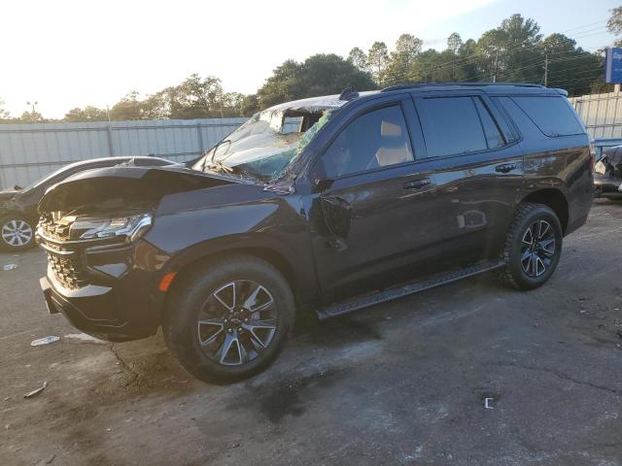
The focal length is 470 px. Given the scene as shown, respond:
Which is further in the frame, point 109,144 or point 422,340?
point 109,144

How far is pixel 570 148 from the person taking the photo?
4637 mm

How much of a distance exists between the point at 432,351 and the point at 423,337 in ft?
0.83

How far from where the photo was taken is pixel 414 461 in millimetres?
2344

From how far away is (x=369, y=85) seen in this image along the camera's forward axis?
2431 inches

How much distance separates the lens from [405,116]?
3.67 meters

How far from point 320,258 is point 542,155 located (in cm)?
256

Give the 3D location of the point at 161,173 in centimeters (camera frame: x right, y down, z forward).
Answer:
(-90, -36, 285)

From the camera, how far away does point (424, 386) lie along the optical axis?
9.93ft

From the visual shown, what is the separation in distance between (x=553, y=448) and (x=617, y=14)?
3610 inches

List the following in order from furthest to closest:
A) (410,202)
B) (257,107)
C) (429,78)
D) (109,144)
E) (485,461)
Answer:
1. (429,78)
2. (257,107)
3. (109,144)
4. (410,202)
5. (485,461)

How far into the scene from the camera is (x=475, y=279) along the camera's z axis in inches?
199

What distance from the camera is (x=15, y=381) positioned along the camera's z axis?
11.0ft

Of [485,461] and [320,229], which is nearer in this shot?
[485,461]

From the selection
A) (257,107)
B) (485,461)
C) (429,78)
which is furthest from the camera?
(429,78)

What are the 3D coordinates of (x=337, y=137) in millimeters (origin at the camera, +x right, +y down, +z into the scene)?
(190, -680, 3352)

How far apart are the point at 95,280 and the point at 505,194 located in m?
3.37

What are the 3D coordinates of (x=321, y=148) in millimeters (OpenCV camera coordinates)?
(71, -592, 3285)

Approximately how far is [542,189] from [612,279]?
131 centimetres

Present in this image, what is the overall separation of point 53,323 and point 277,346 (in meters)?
2.47

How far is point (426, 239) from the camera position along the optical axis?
3723 millimetres

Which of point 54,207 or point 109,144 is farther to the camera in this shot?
point 109,144

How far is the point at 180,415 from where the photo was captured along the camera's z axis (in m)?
2.85
